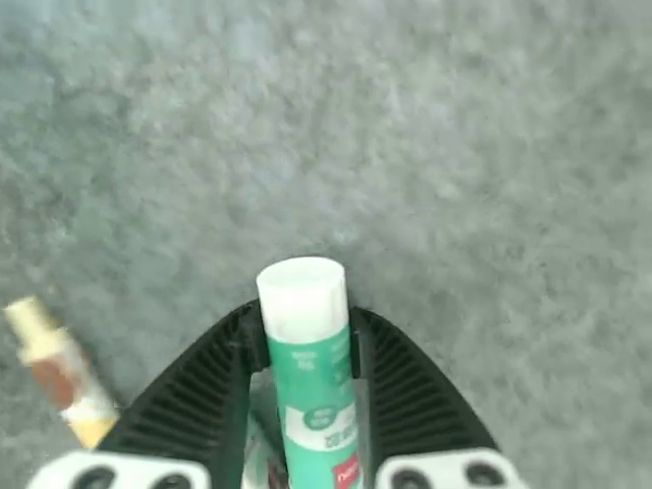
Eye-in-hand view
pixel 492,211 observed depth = 4.4 inches
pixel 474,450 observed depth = 3.1 inches
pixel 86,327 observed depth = 4.6 inches
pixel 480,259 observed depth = 4.5 inches
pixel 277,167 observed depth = 4.1 inches
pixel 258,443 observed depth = 5.1 inches
